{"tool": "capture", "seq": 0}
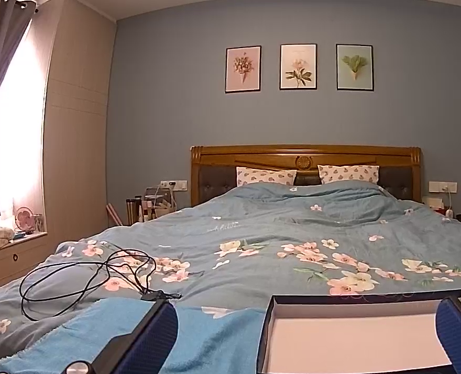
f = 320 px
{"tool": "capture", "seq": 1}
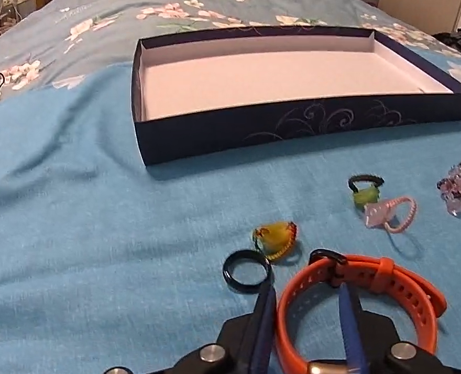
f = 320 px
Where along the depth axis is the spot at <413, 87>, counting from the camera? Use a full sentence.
Seen from the camera, the spot at <413, 87> lies at a depth of 1.0 feet.
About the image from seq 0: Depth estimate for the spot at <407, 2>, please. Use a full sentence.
The depth of the spot at <407, 2> is 7.0 feet.
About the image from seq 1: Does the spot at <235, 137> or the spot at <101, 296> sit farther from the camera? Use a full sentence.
Of the two, the spot at <235, 137> and the spot at <101, 296>, the farther is the spot at <235, 137>.
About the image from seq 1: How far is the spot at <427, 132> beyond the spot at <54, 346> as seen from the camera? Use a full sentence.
The difference in camera distance, the spot at <427, 132> minus the spot at <54, 346>, is 0.4 feet.
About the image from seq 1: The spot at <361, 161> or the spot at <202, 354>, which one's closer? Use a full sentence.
In the comparison between the spot at <202, 354> and the spot at <361, 161>, the closer to the camera is the spot at <202, 354>.
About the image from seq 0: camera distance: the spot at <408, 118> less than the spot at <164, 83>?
Yes.
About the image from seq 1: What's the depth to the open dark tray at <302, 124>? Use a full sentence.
Seen from the camera, the open dark tray at <302, 124> lies at a depth of 0.7 feet.
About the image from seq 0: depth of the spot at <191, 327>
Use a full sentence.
The camera is separated from the spot at <191, 327> by 1.3 feet.
